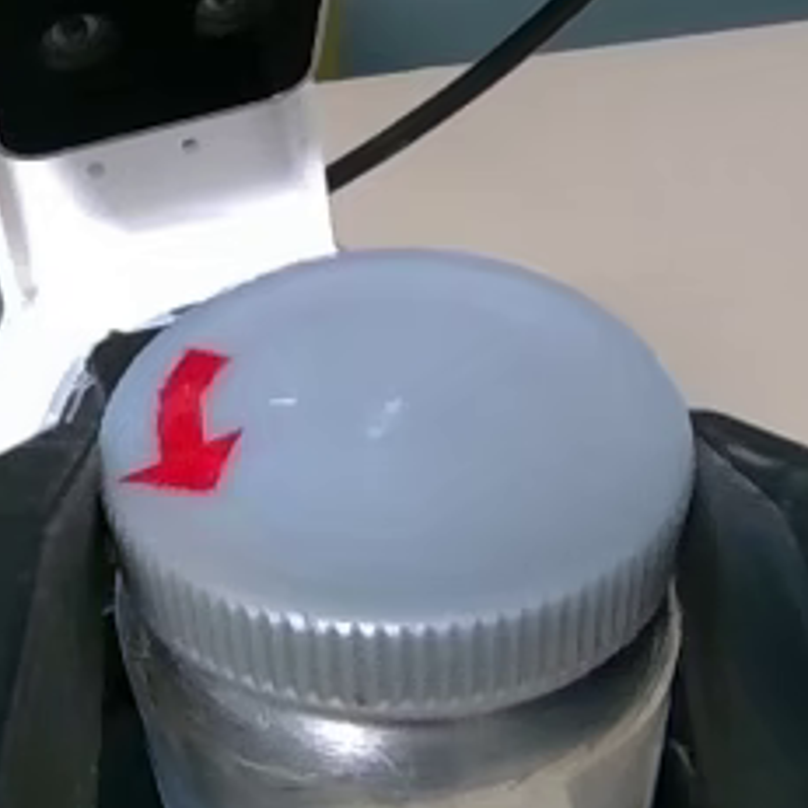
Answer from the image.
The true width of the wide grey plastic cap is 4.8 cm.
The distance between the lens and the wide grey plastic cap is 11.2 cm.
